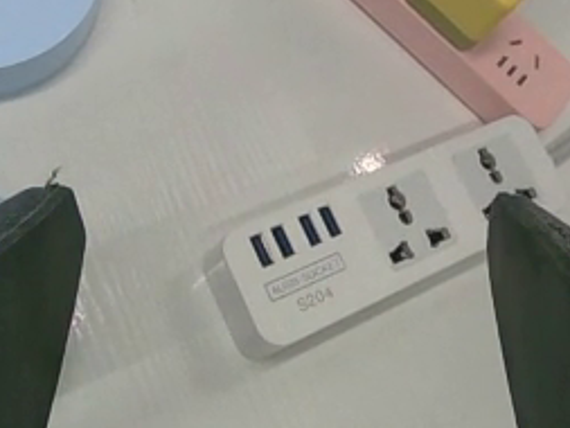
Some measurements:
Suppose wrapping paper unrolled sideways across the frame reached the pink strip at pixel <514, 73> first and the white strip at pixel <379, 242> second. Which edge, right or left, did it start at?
Right
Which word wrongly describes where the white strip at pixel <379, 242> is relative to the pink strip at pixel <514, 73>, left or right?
Right
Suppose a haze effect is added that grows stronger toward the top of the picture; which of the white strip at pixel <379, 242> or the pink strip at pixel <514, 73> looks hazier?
The pink strip
